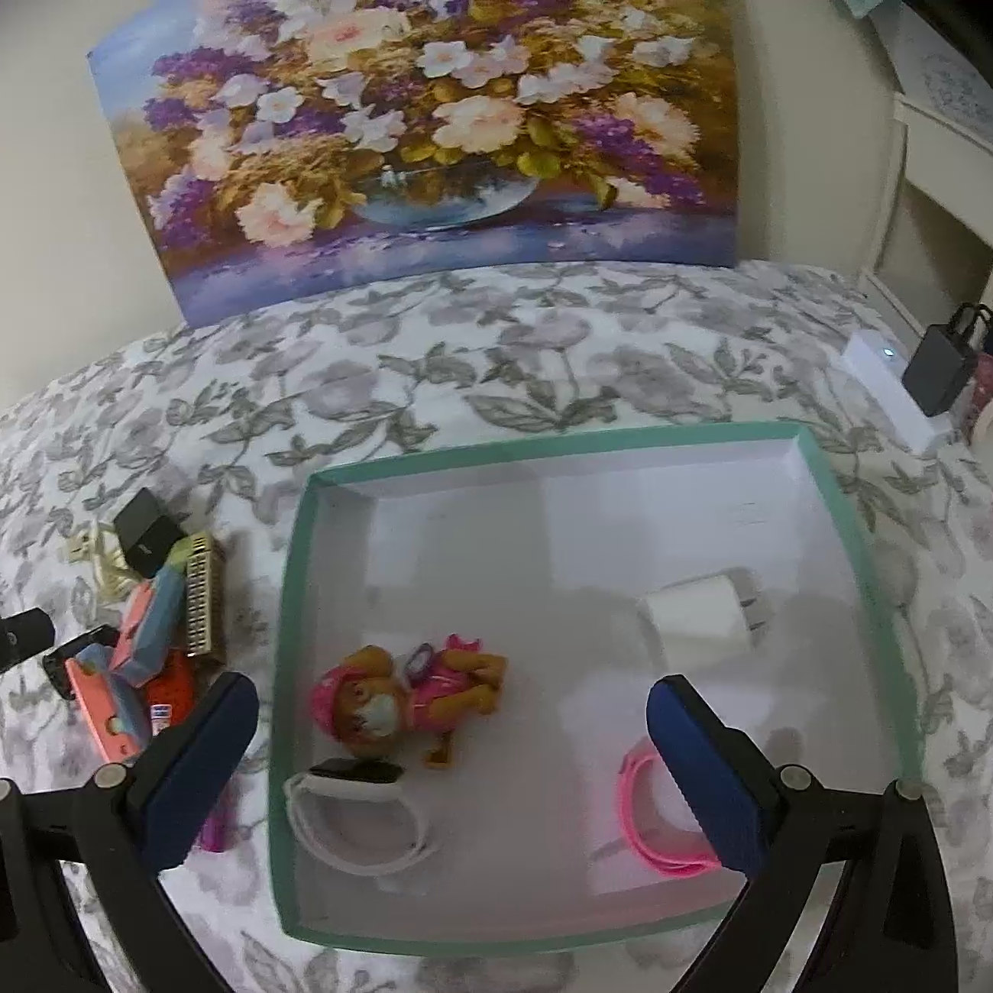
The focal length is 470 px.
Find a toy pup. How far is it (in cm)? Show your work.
Location: (365, 708)
Edge pixels: (316, 684), (497, 708)
Apparent size = √((497 − 316)² + (708 − 684)²) = 183 px
True size ≈ 7.3 cm
Depth = focal length × true size / apparent size = 470 × 7.3 / 183 = 18.7 cm
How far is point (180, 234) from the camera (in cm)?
35.6
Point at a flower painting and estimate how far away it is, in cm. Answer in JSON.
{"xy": [302, 146], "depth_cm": 29.8}
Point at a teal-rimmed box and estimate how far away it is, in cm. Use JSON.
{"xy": [280, 853], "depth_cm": 15.7}
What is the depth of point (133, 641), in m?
0.202
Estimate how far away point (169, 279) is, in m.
0.395
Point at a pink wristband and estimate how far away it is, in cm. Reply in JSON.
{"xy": [684, 853], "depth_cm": 15.0}
